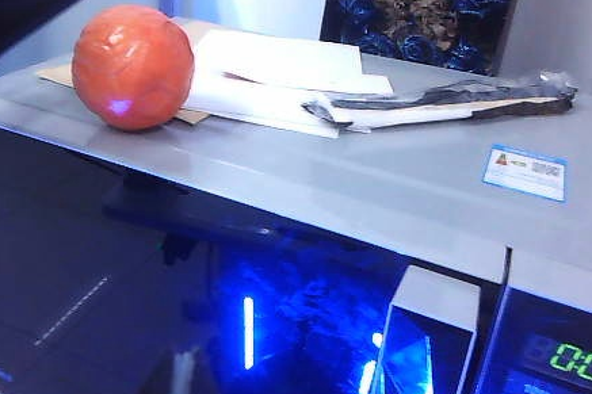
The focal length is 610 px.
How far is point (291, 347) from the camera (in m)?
0.340
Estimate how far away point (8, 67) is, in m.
0.686
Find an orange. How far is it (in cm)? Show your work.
Pixel: (133, 65)
Endpoints: (132, 4), (132, 130)
Size in pixels = 130 - 4 = 126 px
True size ~ 7.7 cm
Distance = focal length * true size / size in pixels = 610 * 7.7 / 126 = 37.3 cm
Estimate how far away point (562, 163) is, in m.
0.396
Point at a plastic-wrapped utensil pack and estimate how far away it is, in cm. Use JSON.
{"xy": [447, 100], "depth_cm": 45.5}
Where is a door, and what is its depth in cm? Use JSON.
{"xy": [111, 270], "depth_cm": 38.7}
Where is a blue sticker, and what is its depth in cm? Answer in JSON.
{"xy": [524, 172], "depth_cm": 37.9}
